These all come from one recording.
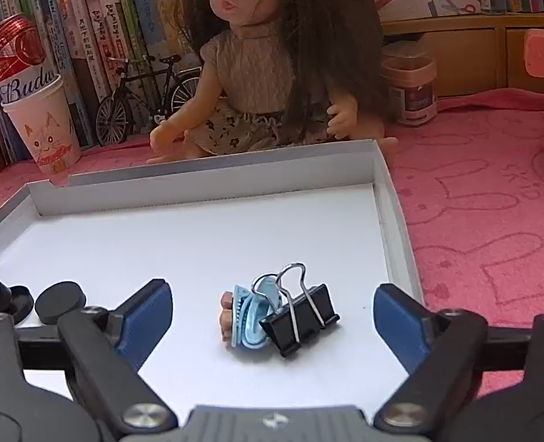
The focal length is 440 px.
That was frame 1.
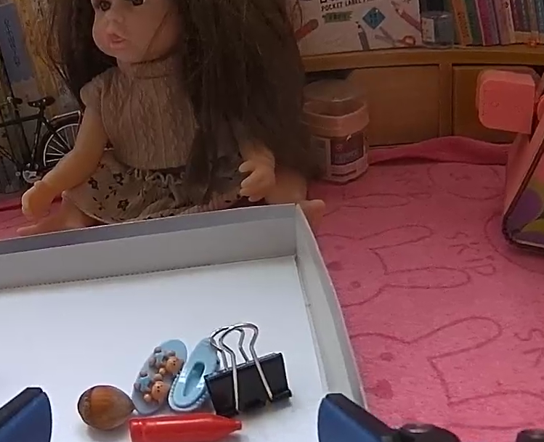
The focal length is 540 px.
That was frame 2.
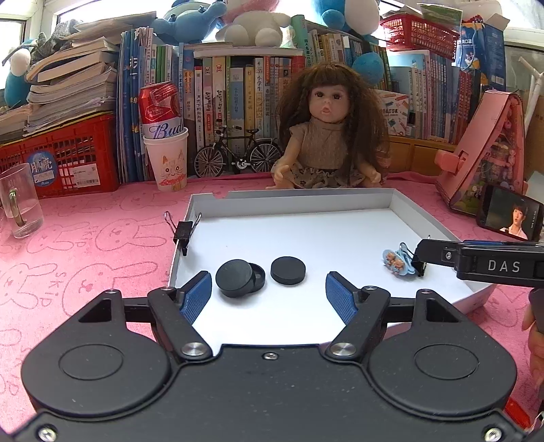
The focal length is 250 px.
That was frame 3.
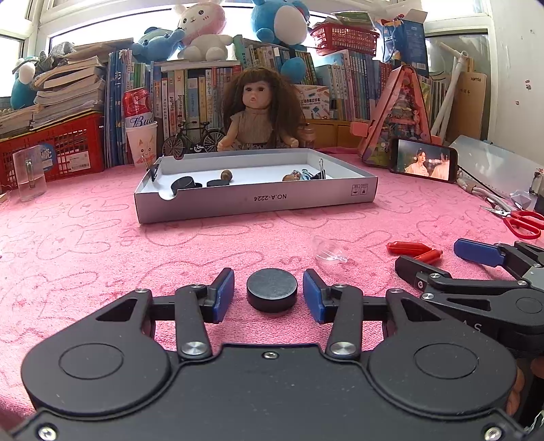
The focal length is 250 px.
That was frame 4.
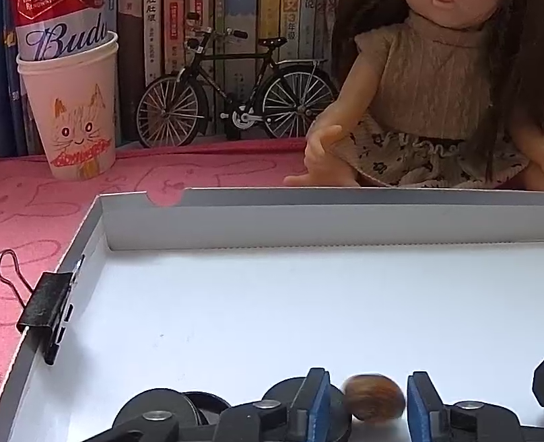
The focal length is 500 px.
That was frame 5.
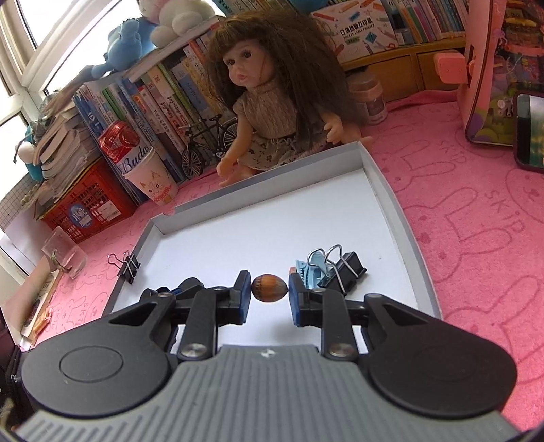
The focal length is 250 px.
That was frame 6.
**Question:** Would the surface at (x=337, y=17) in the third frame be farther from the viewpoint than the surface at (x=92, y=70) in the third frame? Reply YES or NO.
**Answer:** YES

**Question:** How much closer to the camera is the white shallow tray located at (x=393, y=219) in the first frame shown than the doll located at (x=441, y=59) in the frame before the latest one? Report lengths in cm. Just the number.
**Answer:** 8.4

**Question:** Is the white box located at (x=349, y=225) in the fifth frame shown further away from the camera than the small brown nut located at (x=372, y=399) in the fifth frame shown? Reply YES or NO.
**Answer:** YES

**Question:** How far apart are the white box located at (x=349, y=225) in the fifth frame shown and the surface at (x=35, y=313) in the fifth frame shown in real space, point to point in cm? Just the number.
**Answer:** 16.7

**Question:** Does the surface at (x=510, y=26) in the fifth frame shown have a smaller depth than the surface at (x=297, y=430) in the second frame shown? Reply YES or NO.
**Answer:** NO

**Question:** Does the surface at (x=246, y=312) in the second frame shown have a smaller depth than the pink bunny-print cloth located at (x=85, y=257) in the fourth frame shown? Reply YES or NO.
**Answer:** NO

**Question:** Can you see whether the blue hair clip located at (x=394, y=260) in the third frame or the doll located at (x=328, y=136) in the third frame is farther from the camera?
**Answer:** doll

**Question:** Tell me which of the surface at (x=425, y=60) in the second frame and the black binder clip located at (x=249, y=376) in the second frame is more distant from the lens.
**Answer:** surface at (x=425, y=60) in the second frame

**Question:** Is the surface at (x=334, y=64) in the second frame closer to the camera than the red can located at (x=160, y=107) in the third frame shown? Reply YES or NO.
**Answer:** NO

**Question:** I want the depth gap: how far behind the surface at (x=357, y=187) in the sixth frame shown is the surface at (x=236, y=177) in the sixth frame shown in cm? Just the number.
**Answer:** 9.6

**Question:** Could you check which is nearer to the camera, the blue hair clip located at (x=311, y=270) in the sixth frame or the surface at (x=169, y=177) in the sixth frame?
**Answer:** blue hair clip located at (x=311, y=270) in the sixth frame

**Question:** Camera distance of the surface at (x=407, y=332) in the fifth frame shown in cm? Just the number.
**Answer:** 21.4

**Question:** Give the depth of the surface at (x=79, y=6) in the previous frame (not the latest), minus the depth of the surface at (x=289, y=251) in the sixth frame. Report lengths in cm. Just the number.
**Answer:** 7.2

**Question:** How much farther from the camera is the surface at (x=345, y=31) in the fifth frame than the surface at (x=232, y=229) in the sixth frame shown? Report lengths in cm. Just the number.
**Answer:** 5.6

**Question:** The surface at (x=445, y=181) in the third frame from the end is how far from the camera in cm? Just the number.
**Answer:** 45.8

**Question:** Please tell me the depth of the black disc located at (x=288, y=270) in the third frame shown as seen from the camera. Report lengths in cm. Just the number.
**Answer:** 23.1

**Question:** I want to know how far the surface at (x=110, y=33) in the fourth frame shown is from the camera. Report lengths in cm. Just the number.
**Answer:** 55.9

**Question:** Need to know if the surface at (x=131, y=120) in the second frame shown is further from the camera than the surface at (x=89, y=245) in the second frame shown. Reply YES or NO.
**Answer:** YES

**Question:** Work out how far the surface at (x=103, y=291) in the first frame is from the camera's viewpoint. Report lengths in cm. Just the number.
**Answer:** 26.4

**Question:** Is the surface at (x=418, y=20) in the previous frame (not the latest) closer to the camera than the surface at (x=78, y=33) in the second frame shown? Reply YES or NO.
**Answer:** YES

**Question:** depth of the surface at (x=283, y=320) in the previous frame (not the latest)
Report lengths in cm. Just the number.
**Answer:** 22.3

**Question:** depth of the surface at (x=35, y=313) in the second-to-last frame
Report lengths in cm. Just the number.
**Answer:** 17.3

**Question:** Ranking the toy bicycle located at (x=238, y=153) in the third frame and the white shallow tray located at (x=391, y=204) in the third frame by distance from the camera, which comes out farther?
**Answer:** toy bicycle

